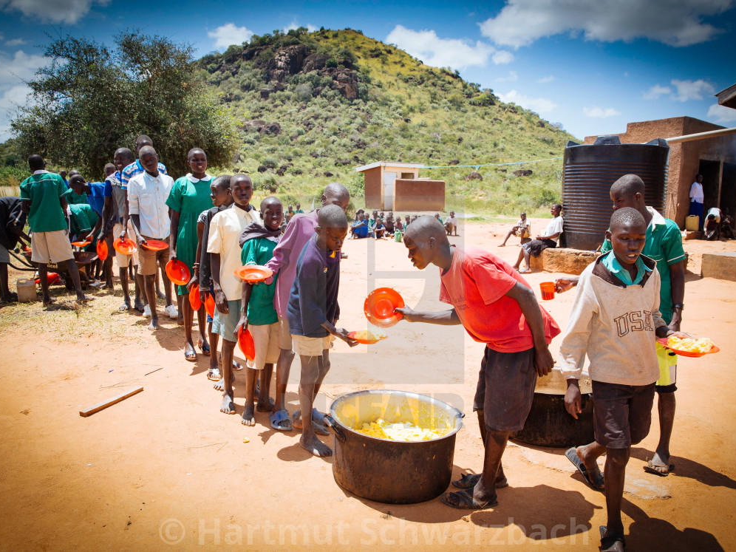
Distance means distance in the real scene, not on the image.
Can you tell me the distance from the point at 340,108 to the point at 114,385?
59904 millimetres

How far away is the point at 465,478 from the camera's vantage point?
3002 mm

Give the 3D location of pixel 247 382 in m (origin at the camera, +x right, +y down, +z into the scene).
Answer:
(-1.00, 0.88, 3.80)

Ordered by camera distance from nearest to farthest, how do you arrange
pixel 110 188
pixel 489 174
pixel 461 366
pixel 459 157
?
pixel 461 366
pixel 110 188
pixel 489 174
pixel 459 157

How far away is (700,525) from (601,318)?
1.37 m

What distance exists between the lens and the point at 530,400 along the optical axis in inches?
105

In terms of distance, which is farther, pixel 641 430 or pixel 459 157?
pixel 459 157

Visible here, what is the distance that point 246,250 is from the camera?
376 centimetres

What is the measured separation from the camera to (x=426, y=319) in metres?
2.88

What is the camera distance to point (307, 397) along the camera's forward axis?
328cm

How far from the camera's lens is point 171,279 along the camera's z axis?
5053 mm

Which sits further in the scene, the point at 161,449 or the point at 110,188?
the point at 110,188

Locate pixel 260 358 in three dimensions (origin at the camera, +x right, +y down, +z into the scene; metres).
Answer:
(-0.88, 0.67, 3.76)

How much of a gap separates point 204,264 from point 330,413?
7.01 ft

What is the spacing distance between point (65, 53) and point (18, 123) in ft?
9.21

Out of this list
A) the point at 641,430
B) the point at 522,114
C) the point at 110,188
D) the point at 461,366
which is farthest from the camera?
the point at 522,114

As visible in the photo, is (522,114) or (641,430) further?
(522,114)

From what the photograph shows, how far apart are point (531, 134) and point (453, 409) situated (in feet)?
206

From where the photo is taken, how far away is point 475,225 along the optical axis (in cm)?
1988

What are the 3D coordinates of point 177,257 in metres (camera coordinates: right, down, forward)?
(-2.13, -0.21, 5.15)

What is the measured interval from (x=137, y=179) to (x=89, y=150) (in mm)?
10314

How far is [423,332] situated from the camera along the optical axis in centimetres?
632

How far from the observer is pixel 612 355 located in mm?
2393
